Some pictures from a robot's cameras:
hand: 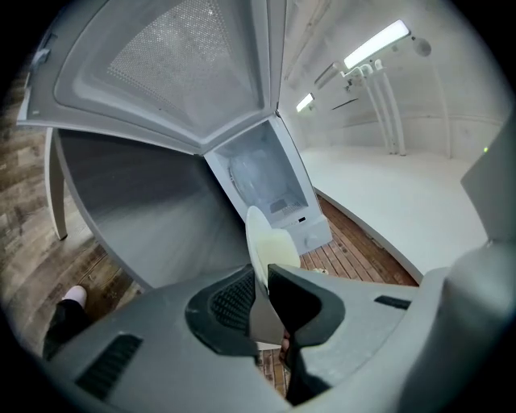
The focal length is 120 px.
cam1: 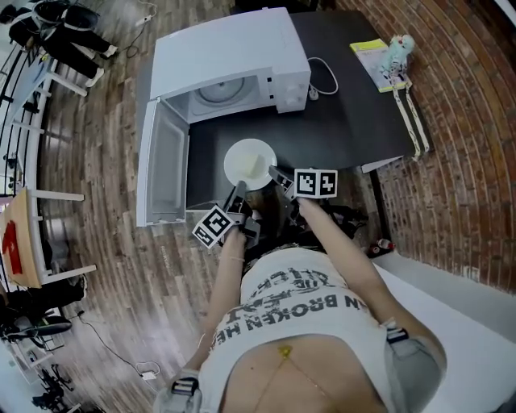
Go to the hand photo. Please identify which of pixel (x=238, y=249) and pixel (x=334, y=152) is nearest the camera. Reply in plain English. I'd say pixel (x=238, y=249).
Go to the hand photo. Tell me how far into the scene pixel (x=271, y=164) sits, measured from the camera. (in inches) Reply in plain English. Depth: 22.8 inches.
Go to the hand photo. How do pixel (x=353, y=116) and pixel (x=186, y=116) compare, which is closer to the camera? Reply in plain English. Going with pixel (x=186, y=116).
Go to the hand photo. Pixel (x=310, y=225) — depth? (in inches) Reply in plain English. It's roughly 14.2 inches from the lens.
